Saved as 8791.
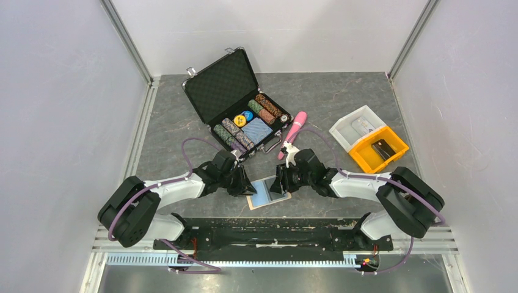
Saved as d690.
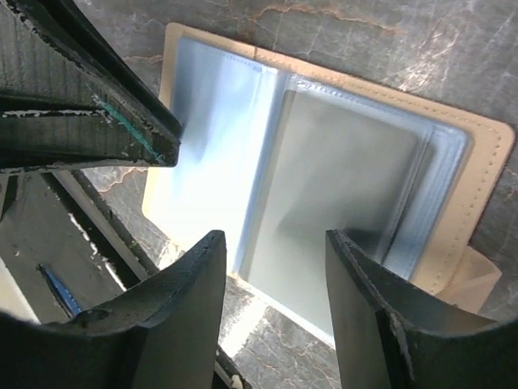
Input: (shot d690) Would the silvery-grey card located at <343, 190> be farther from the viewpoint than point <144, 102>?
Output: No.
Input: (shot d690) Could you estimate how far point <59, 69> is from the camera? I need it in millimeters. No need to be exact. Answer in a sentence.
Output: It's about 152 millimeters away.
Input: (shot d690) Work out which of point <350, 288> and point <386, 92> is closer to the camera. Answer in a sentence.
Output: Pretty sure it's point <350, 288>.
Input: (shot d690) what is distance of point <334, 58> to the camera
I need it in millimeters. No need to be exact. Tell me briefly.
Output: Looks like 153 millimeters.
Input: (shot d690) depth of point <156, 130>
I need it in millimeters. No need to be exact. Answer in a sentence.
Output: The camera is 173 millimeters from point <156, 130>.
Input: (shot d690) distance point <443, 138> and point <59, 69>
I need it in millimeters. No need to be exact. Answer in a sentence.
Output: They're about 137 millimeters apart.
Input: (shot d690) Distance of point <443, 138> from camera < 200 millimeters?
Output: Yes.
